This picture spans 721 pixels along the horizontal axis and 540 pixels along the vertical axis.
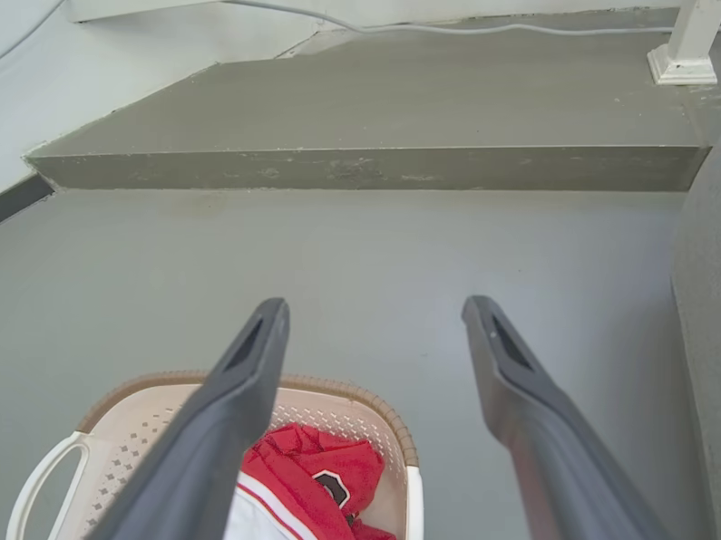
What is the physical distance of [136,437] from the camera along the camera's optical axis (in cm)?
40.0

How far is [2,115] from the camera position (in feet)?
2.290

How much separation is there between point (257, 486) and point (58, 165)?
0.683 m

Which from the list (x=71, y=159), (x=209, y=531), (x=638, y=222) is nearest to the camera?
(x=209, y=531)

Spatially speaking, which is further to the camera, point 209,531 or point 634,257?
point 634,257

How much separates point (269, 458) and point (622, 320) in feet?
1.271

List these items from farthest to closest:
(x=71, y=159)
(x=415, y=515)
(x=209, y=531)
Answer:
(x=71, y=159) → (x=415, y=515) → (x=209, y=531)

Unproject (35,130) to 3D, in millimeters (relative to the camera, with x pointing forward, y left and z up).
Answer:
(738, 547, 237)

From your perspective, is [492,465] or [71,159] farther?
[71,159]

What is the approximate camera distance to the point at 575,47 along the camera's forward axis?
656 mm

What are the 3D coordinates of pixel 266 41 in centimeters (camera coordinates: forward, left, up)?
(85.8, 18.1, 44.3)

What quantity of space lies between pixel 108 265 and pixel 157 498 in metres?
0.706

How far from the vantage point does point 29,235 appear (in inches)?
29.54

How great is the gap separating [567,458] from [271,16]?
93.7 centimetres

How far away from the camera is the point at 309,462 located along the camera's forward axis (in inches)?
15.62

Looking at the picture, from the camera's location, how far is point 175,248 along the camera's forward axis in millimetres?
664

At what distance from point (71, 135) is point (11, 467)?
0.550 m

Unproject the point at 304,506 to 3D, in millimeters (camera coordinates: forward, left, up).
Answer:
(374, 47, -201)

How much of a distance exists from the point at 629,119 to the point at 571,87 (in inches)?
3.72

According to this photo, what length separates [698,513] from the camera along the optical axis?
0.359 meters

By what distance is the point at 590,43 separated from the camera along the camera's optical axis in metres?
0.654

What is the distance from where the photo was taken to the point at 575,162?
55.3 cm

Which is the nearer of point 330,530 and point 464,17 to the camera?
point 330,530
